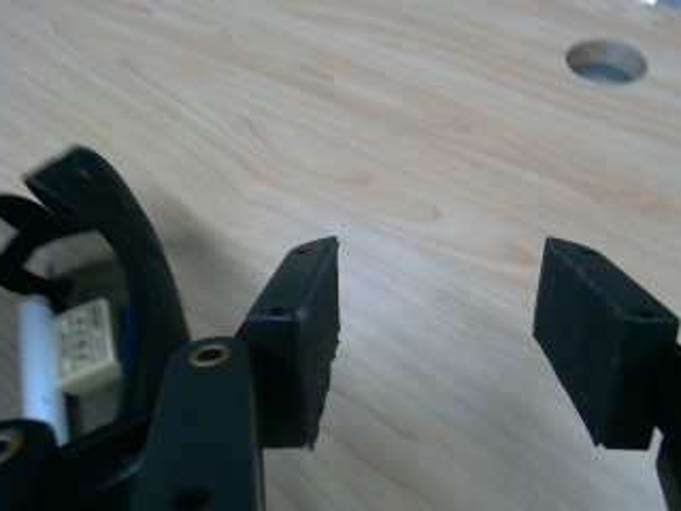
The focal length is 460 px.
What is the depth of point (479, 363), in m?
0.184
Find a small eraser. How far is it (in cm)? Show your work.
Position in the image: (81, 324)
Edges: (79, 306), (91, 388)
Size in pixels = √((91 − 79)² + (388 − 306)²) = 83 px
Real size ≈ 3.5 cm
Distance = focal length × real size / size in pixels = 460 × 3.5 / 83 = 19.4 cm
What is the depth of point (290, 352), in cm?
7.5
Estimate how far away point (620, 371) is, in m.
0.075
